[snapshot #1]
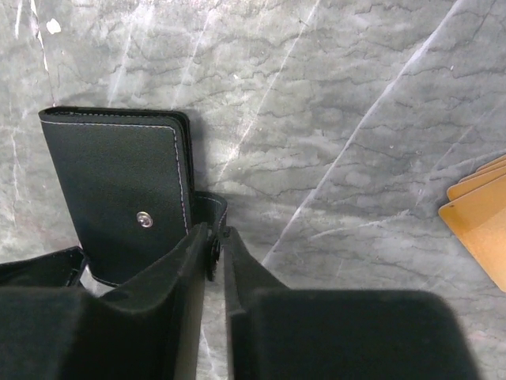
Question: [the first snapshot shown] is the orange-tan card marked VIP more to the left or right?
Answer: right

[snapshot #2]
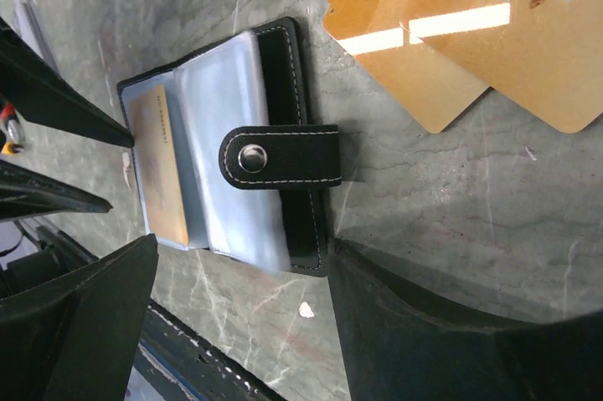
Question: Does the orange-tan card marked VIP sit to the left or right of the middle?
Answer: left

